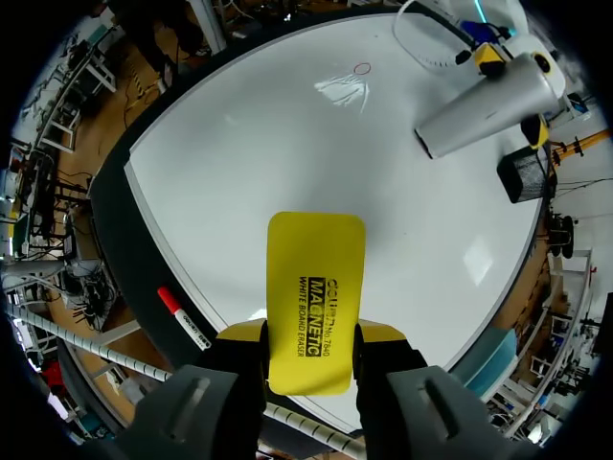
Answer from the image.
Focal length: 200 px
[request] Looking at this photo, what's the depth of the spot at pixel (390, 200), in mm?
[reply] around 210 millimeters
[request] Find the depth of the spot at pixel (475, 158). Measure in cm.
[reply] around 21.7 centimeters
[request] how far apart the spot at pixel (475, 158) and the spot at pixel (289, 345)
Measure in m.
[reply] around 0.340 meters
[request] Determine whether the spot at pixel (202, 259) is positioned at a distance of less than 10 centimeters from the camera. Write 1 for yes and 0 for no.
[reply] 0
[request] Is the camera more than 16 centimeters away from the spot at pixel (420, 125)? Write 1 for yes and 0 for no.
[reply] 1
